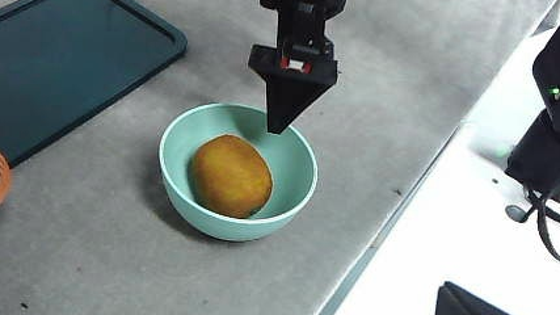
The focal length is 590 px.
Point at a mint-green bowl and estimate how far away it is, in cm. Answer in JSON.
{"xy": [289, 154], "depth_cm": 47.6}
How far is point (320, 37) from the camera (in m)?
0.425
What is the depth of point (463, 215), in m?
0.514
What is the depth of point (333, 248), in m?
0.469
